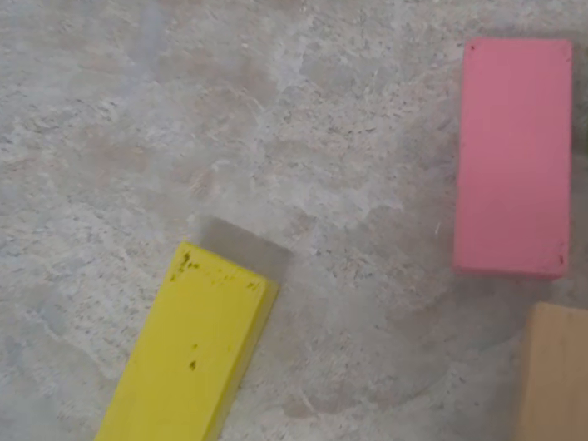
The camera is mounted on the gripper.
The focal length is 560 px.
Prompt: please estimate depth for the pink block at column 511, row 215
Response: 150 mm

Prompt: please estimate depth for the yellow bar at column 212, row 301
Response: 158 mm

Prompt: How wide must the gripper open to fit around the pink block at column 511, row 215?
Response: 30 mm

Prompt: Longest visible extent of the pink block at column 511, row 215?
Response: 61 mm

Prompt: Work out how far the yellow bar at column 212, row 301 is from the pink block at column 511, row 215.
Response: 86 mm

